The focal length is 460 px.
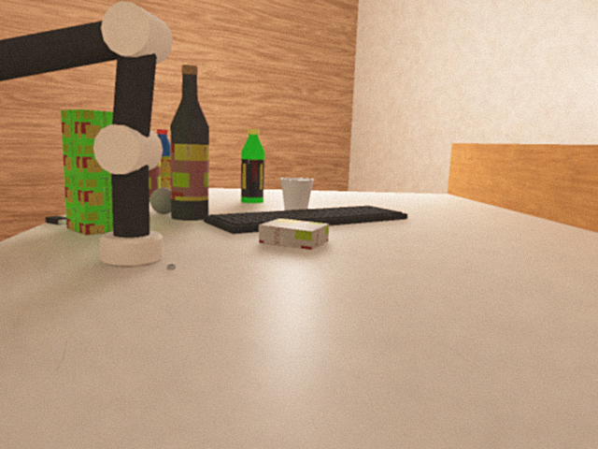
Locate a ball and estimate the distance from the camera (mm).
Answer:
[161,200], 961 mm

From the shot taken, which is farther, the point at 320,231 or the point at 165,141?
the point at 165,141

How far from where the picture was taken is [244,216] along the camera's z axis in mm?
895

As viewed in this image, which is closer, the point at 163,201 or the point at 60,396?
the point at 60,396

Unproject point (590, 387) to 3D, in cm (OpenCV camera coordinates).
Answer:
(20.4, 11.4, 32.4)

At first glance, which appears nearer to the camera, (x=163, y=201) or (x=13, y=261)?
(x=13, y=261)

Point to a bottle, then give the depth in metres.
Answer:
(190,153), 0.900 metres

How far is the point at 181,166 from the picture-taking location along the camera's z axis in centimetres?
90.4

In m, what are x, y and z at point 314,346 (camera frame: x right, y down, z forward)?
(0.012, 0.098, 0.373)

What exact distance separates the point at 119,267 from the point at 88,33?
279 mm

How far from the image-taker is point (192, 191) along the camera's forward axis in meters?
0.914

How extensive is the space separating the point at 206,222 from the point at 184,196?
6.9 cm

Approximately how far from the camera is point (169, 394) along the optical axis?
29.6cm

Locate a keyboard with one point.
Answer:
[313, 215]

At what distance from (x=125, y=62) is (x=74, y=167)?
0.921ft

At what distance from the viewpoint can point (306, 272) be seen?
0.585 metres

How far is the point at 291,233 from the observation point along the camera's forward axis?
2.361 feet

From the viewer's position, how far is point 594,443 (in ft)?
0.859

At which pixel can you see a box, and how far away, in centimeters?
(293, 234), 71.8 centimeters

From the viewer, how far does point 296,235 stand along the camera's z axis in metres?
0.716

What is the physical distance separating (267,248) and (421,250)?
9.66 inches
